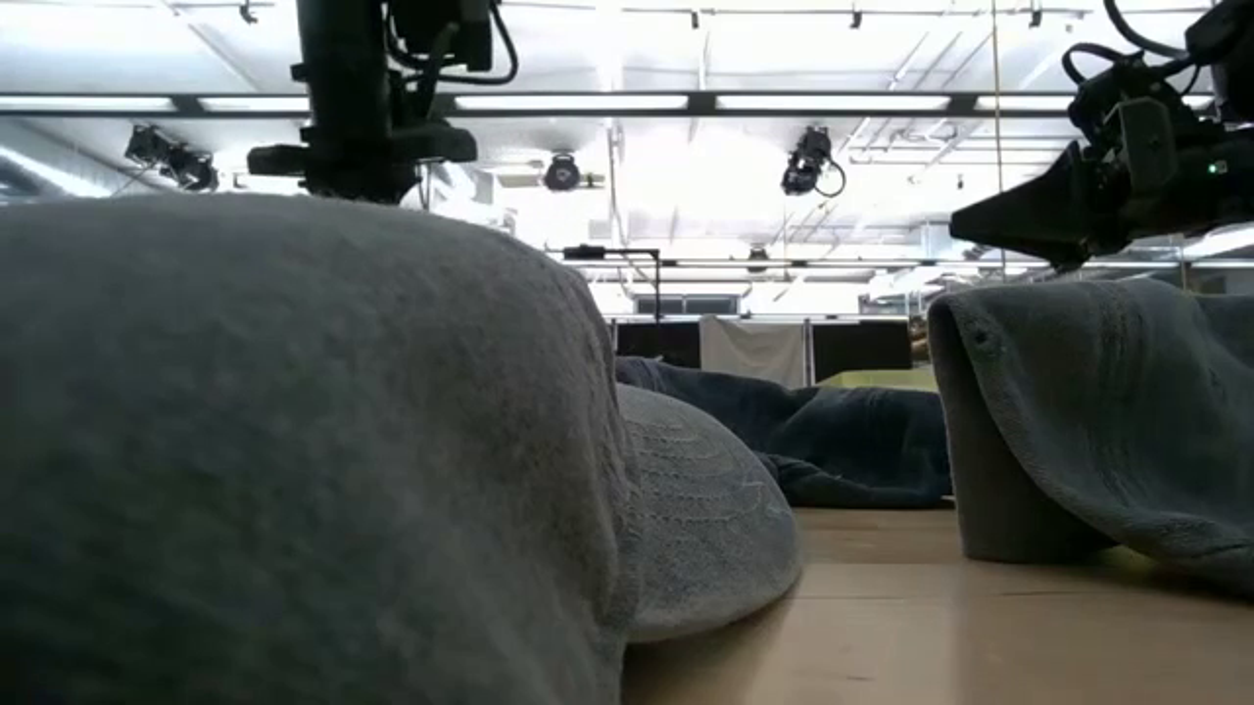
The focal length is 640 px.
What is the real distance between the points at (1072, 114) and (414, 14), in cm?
46.1
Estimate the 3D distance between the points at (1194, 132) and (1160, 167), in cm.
9.0
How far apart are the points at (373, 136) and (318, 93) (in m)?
0.04
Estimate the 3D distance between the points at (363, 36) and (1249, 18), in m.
0.55
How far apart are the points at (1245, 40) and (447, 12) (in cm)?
49.7
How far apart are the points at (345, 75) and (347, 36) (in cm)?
2.5
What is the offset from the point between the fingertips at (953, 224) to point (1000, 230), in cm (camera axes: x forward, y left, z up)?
-3.0, -1.6, -1.0
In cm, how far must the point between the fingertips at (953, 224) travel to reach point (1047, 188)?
5.8
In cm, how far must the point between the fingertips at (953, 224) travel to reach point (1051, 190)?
6.0
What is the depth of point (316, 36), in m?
0.43
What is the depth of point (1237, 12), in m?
0.38
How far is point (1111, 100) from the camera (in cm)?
34.0
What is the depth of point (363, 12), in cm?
43.6
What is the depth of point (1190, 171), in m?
0.38
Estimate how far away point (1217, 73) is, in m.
0.40
